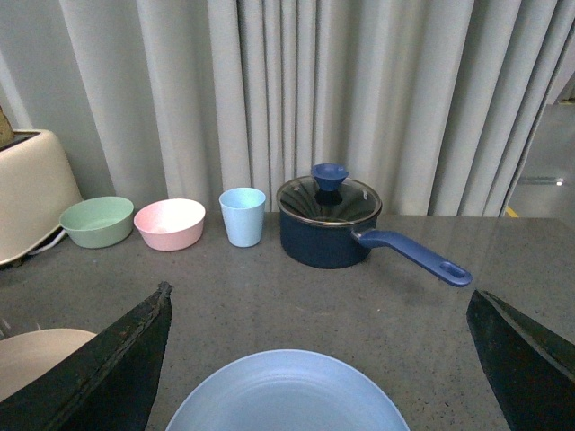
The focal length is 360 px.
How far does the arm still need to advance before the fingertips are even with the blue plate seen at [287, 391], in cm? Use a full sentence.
The gripper's remaining advance to be level with the blue plate seen at [287, 391] is 15.6 cm.
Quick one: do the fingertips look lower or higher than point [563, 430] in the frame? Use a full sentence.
The fingertips are higher in the frame.
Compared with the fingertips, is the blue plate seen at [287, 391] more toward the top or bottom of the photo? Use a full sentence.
The blue plate seen at [287, 391] is nearer the bottom of the photo than the fingertips.
